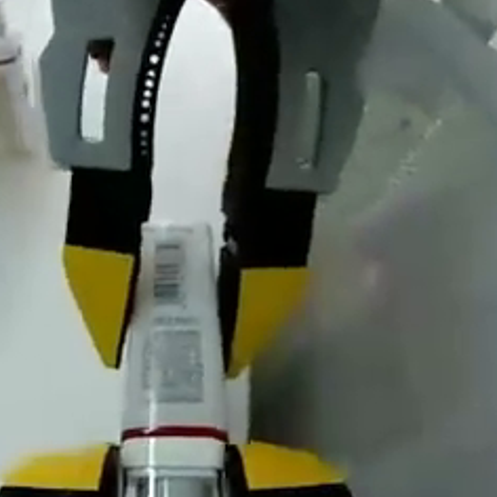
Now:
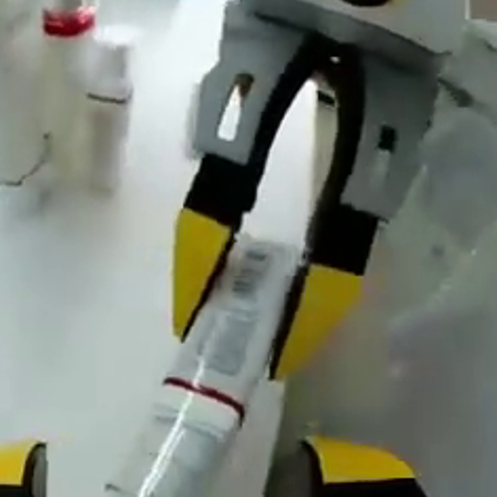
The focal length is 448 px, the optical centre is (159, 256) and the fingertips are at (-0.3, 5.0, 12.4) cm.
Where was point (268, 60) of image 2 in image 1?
[127, 9]
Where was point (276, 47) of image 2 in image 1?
out of view
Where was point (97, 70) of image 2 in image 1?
out of view
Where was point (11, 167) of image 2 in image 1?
out of view
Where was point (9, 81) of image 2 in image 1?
out of view
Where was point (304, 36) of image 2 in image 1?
out of view
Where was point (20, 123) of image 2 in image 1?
out of view
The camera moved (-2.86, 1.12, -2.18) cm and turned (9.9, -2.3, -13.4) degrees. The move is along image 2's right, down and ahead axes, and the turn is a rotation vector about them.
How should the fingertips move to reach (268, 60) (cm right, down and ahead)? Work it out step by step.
In image 1: (127, 9)
Lens distortion: too large to triangulate
Depth by eye ≈ 14.7 cm
Right of the camera ≈ 3.9 cm
Down from the camera ≈ -7.1 cm
From the fingertips = (right, down, depth) − fingertips = (3.9, -7.1, 14.7) − (-0.3, 5.0, 12.4) = (4.2, -12.1, 2.3) cm
Would the fingertips close on that exact spot? no
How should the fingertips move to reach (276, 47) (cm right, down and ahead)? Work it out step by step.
In image 1: out of view, so can't triangulate
Depth by eye ≈ 14.6 cm
Right of the camera ≈ 4.3 cm
Down from the camera ≈ -7.6 cm
From the fingertips = (right, down, depth) − fingertips = (4.3, -7.6, 14.6) − (-0.3, 5.0, 12.4) = (4.6, -12.6, 2.2) cm
Would the fingertips close on that exact spot? no
